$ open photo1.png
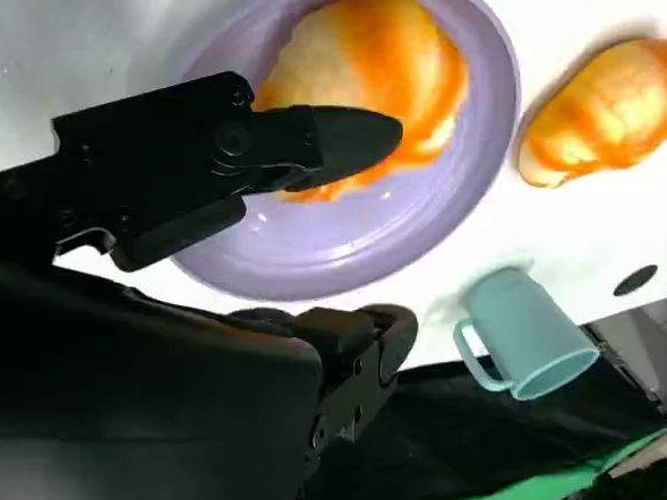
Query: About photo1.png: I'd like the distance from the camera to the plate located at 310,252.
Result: 0.282m.
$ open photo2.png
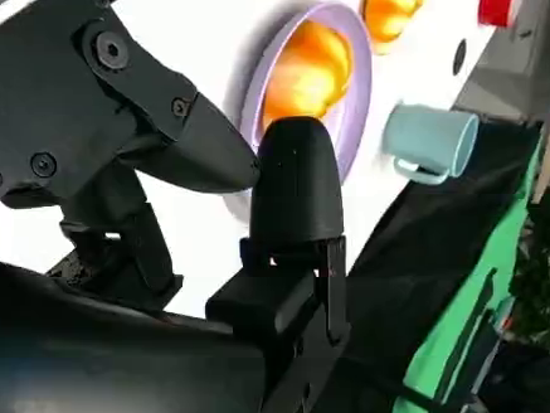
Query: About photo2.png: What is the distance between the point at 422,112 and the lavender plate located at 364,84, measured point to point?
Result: ~0.162m
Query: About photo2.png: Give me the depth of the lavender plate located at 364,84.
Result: 0.485m or so.
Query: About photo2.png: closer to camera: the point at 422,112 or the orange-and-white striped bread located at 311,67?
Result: The orange-and-white striped bread located at 311,67 is the nearer one.
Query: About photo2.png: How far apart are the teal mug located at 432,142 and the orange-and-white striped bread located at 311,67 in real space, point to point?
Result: Just about 0.285m.
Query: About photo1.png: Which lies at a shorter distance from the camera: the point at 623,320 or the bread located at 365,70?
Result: The closer one is the bread located at 365,70.
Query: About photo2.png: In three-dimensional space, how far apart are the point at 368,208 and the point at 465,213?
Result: 0.484m
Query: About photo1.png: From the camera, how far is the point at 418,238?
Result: 0.299m from the camera.
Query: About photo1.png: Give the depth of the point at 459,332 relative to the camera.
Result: Depth: 0.391m.
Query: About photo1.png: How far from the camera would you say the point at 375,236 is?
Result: 0.295m.
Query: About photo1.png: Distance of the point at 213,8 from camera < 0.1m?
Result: No
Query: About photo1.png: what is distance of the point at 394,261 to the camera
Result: 0.302m.
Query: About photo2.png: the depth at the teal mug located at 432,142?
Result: Roughly 0.602m from the viewpoint.
